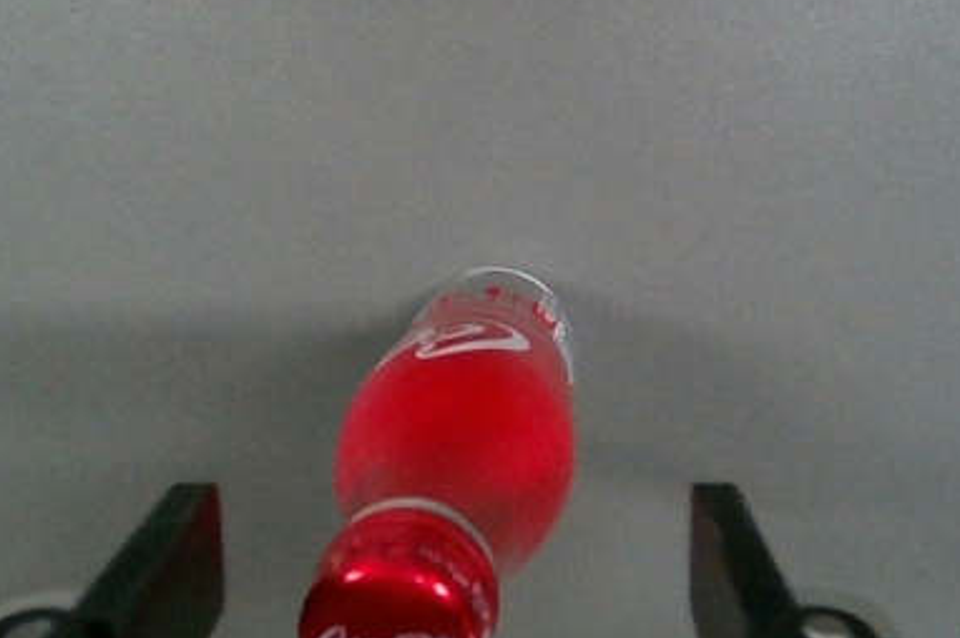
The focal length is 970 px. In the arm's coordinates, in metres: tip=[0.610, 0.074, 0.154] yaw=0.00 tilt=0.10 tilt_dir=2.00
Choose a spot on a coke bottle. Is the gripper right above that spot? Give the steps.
Coke bottle: pixel (443, 508)
Going straight down, the gripper lands at: (443, 514)
Error right in the picture ≈ 0.001 m
Error up in the picture ≈ 0.005 m
Picture right, in the arm's axes = (cos(yaw), sin(yaw)) = (cos(0.00), sin(0.00)) = (1.000, 0.000)
Picture up, in the arm's axes = (-sin(yaw), cos(yaw)) = (0.000, 1.000)
Move = error right · picture right + error up · picture up = 0.001 · (1.000, 0.000) + 0.005 · (0.000, 1.000) = (0.001, 0.005) m
Target = tip + move = (0.610, 0.074) + (0.001, 0.005) = (0.611, 0.079) m
Length of the move = √(0.001² + 0.005²) = 0.005 m
Lined up (within 0.02 m)? 0.005 < 0.02, so yes
